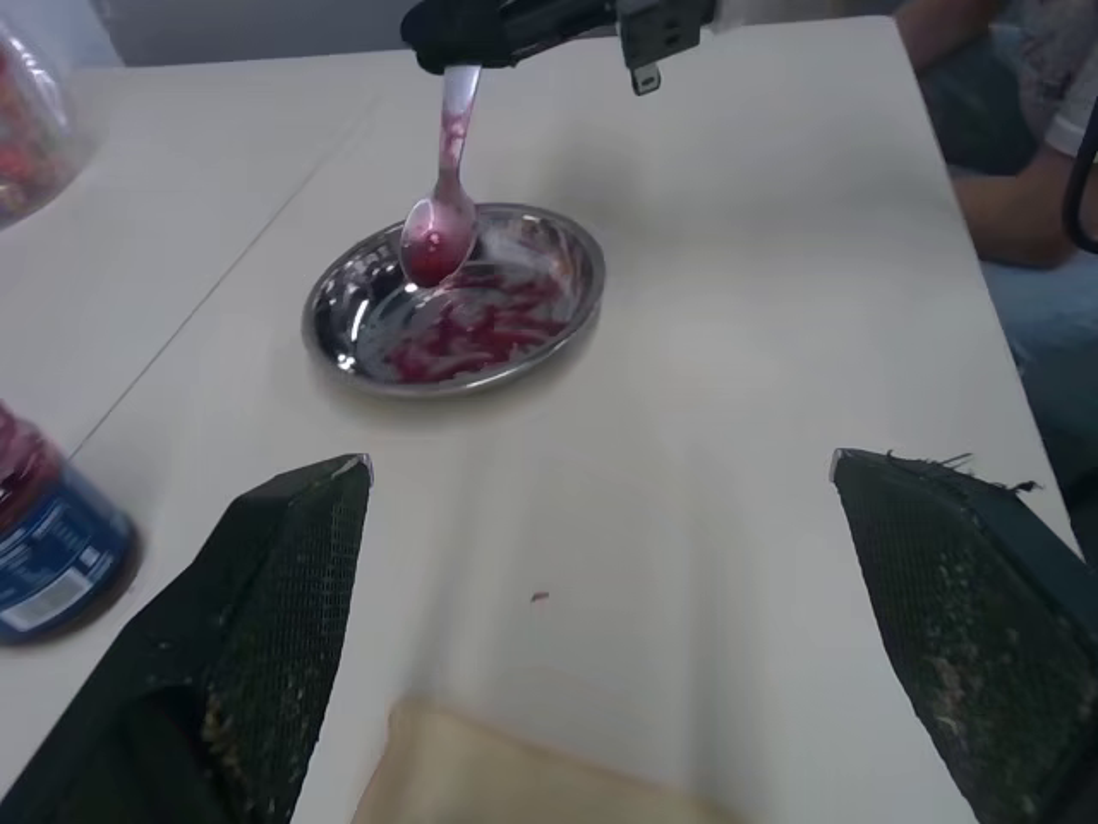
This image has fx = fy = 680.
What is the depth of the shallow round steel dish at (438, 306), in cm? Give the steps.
Real span ≈ 13.8 cm
Edge pixels: (304, 336), (602, 271)
Span in pixels = √((602 - 304)² + (336 - 271)²) = 305 px
Distance = focal length × real span / span in pixels = 680 × 13.8 / 305 = 30.8 cm
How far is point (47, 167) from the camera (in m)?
0.49
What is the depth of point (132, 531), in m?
0.27
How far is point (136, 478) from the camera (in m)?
0.29
